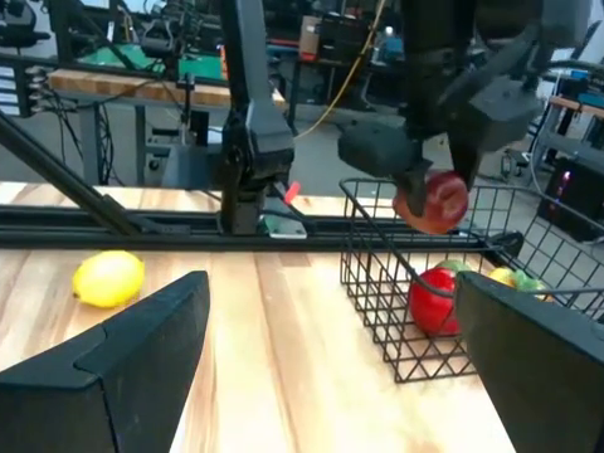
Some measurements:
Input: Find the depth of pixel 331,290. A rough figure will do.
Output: 0.49 m.
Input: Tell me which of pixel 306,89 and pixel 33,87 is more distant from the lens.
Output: Pixel 306,89.
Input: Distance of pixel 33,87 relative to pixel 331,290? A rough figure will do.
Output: 1.46 m.
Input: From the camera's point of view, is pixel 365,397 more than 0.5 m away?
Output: No.
